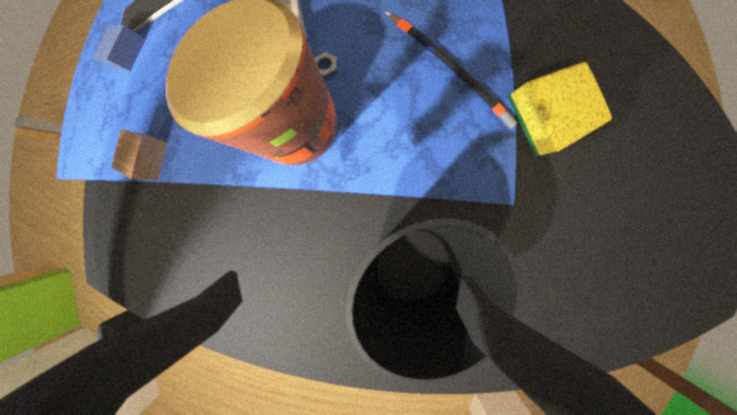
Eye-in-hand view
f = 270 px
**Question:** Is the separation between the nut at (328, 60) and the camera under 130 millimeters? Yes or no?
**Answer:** no

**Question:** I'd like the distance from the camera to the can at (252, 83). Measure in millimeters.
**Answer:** The depth is 83 millimeters.

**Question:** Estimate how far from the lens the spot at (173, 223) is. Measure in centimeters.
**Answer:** Estimated at 21.2 centimeters.

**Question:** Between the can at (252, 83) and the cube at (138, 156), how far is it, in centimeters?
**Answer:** About 18.2 centimeters apart.

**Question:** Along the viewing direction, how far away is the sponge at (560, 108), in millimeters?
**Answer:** Approximately 167 millimeters.

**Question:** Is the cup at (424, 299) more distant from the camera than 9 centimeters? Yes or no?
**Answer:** yes

